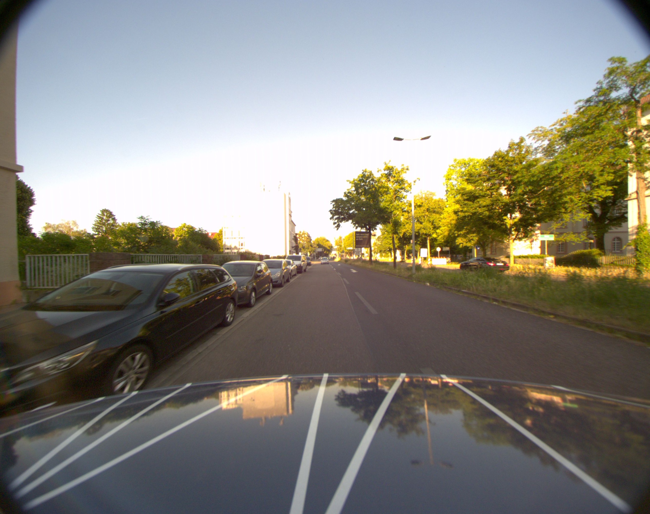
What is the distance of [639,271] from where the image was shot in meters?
12.5

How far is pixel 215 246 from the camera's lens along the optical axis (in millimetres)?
32638

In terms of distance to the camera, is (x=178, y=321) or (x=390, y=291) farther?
(x=390, y=291)

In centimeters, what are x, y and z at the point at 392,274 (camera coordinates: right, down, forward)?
(495, 108, 1700)

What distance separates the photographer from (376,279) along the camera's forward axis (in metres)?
14.8

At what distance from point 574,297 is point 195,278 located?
27.2 ft

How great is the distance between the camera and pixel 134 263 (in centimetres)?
875

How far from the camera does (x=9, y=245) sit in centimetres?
705

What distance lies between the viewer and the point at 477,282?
28.8 ft

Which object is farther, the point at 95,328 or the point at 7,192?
the point at 7,192

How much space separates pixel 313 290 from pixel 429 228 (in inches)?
1596

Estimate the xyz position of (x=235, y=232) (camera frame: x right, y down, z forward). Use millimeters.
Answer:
(-31763, -9458, 79435)

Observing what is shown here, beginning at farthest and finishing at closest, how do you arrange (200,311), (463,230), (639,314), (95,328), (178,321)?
(463,230)
(639,314)
(200,311)
(178,321)
(95,328)

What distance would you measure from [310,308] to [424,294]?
15.6 ft

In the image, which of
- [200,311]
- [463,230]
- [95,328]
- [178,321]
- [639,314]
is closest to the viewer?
[95,328]

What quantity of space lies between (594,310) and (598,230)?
3034 cm

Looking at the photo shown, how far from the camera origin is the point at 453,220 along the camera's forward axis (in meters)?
35.6

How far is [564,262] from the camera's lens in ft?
72.1

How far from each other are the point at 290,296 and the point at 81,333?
7491 millimetres

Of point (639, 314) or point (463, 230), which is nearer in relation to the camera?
point (639, 314)

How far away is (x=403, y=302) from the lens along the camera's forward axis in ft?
25.7

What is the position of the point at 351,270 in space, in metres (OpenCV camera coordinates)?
(2.70, 1.21, 24.44)

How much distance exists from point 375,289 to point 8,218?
42.6 ft
